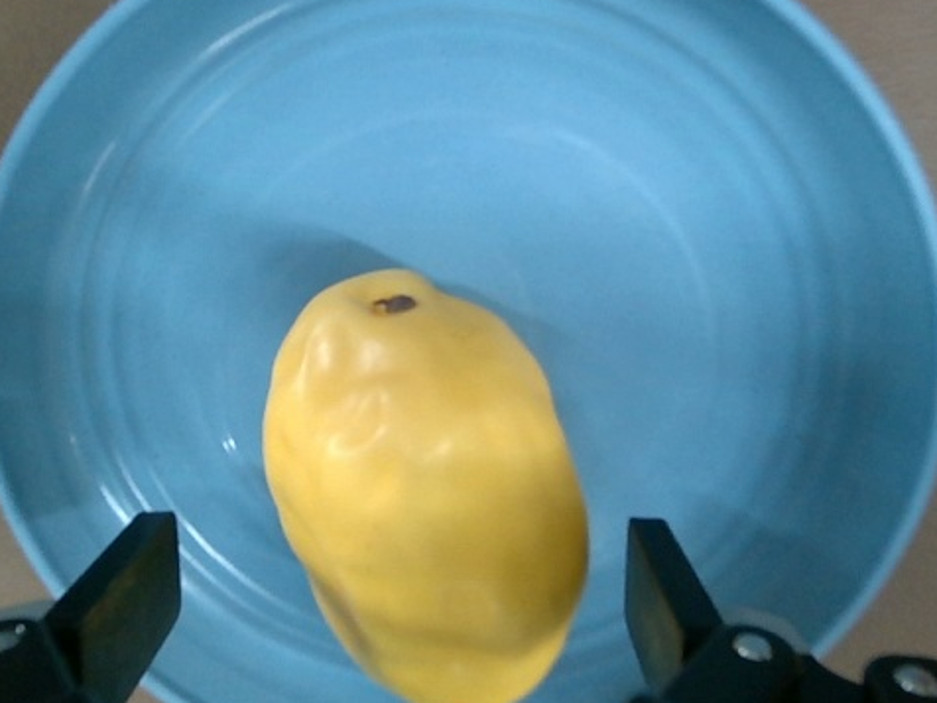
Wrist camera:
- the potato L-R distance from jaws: 5 millimeters right.
